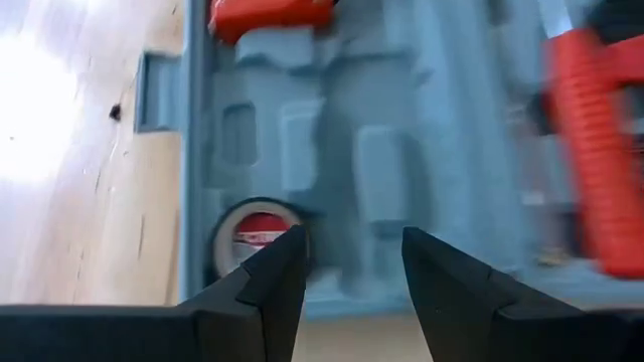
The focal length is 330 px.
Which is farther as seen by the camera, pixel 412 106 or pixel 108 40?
pixel 108 40

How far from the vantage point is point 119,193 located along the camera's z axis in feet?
0.57

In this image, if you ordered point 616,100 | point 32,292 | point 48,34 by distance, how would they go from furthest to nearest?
point 48,34
point 32,292
point 616,100

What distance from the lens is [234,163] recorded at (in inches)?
6.24

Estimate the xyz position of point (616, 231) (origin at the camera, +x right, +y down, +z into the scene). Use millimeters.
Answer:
(111, 18, 123)

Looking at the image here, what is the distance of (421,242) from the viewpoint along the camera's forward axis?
0.09 m

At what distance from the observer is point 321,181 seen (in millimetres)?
152

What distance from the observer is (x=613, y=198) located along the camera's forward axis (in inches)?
4.92

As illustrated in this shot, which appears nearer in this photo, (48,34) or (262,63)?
(262,63)

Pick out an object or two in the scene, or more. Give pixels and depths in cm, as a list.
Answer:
- tape roll (257, 233): 14.3 cm

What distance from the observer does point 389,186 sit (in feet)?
0.48

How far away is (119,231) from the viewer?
0.551 feet

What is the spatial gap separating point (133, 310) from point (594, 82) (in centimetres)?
17.6

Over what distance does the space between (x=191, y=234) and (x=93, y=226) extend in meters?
0.07

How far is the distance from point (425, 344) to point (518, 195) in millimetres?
76

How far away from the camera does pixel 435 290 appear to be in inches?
3.22

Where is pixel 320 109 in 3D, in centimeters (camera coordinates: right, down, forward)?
(-0.2, -3.7, 15.9)

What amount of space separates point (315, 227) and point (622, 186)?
0.406 feet
